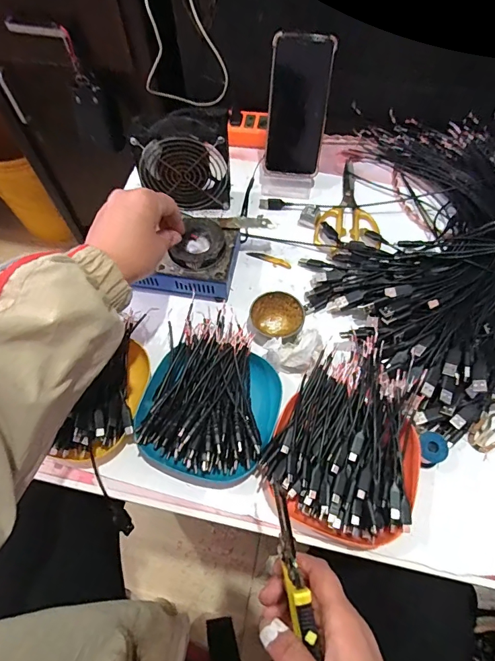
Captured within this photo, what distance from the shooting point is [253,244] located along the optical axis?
558 mm

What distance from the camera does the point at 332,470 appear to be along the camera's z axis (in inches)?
14.48

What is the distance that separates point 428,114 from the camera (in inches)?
23.81

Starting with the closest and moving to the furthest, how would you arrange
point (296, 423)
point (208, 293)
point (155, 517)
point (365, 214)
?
point (296, 423) → point (208, 293) → point (365, 214) → point (155, 517)

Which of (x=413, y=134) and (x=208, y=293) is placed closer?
(x=208, y=293)

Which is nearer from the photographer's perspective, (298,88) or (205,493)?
(205,493)

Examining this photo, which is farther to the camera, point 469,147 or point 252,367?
point 469,147

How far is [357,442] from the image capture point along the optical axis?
0.37 m

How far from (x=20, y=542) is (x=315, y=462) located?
0.30 m

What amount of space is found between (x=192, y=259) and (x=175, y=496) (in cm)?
25.7

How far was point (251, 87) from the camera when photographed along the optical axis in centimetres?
60.8

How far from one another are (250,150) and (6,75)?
1.508 ft

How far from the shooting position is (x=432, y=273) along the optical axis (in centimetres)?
48.3

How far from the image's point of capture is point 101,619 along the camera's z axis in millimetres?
320

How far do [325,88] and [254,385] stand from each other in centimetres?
39.3

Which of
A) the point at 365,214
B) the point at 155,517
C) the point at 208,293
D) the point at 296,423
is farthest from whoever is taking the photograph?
the point at 155,517

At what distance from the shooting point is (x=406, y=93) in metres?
0.60

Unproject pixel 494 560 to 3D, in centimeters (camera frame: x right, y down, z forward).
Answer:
(22.7, 21.1, 37.7)

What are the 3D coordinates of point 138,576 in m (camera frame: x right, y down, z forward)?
(-0.216, 0.486, 0.811)

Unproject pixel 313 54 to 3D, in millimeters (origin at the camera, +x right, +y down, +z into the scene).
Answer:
(82, -345, 514)

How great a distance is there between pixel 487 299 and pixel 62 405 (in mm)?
459

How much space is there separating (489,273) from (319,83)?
31.9cm

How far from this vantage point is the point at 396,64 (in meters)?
0.58
